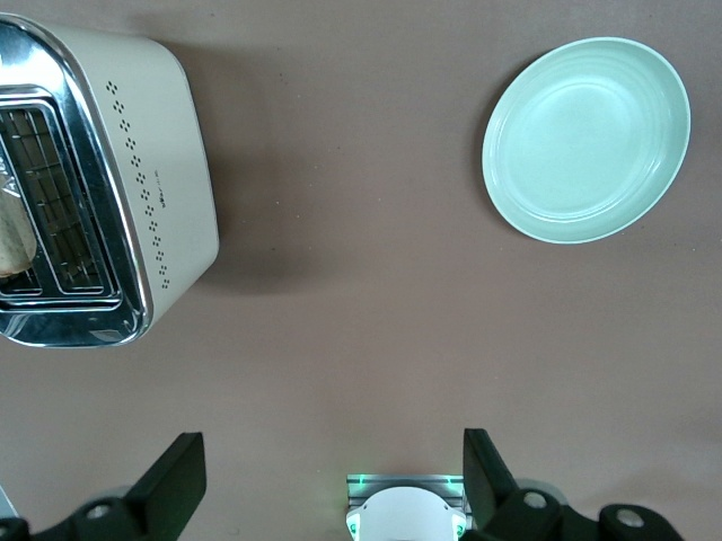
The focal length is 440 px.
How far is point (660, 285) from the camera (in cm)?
51.4
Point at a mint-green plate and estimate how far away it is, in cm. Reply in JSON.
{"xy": [588, 135], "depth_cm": 44.5}
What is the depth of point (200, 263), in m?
0.458
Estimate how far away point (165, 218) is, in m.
0.379
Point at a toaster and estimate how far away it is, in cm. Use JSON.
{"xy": [108, 230], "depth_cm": 32.8}
